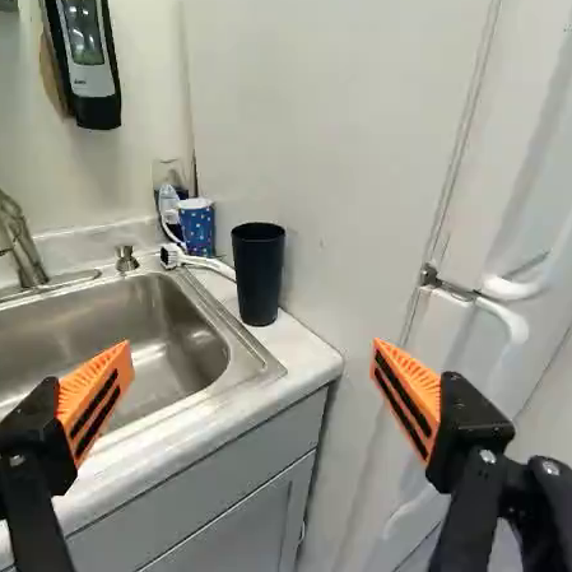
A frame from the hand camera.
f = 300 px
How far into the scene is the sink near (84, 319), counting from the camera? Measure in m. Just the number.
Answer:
0.678
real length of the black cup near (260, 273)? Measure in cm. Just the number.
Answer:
18.1
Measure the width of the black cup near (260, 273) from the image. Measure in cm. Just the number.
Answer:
7.5
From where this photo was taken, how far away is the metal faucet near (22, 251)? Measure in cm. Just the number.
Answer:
58.0
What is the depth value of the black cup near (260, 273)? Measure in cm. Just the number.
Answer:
48.0
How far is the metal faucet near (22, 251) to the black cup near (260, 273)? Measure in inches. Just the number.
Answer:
18.4
